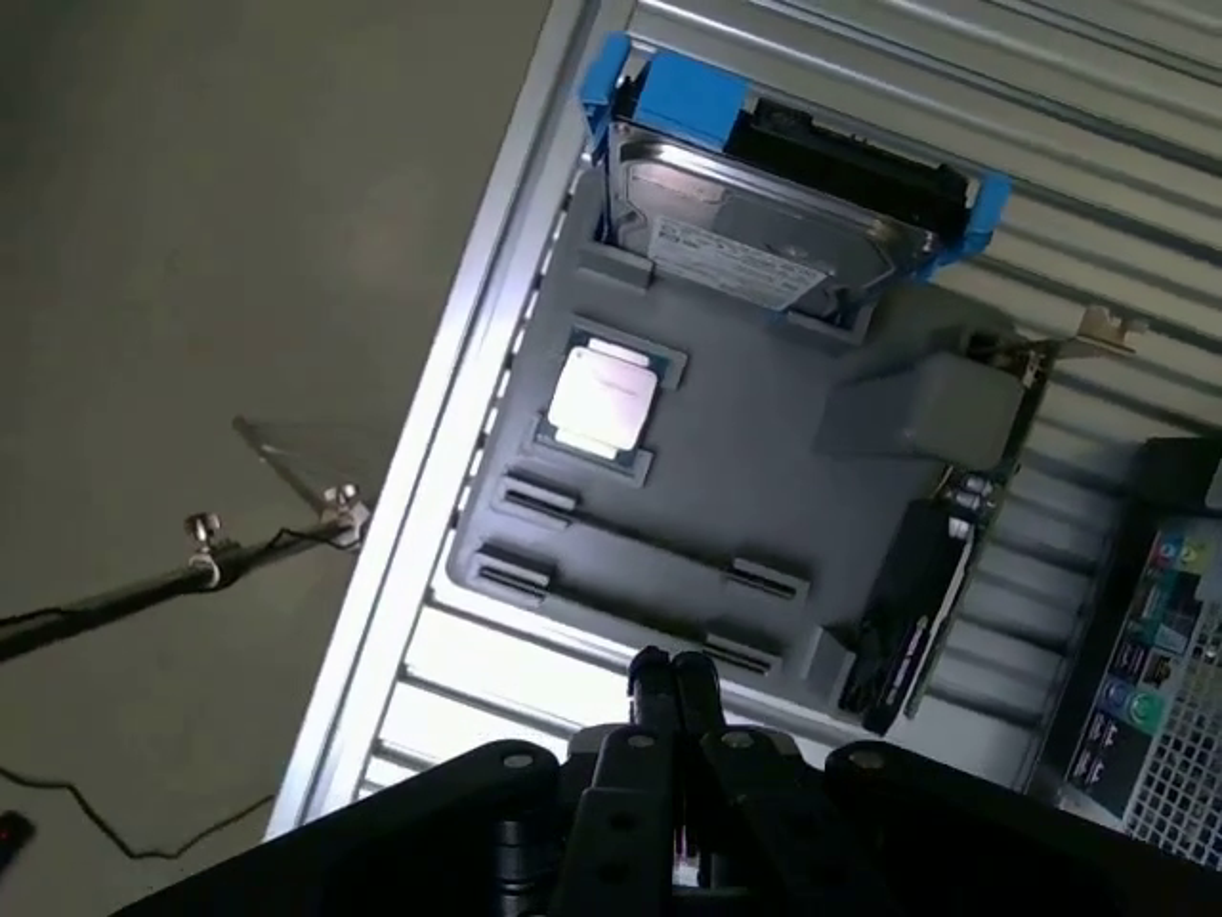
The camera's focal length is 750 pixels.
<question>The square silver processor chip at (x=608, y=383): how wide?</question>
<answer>~43 mm</answer>
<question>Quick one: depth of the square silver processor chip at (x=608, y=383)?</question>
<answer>~336 mm</answer>
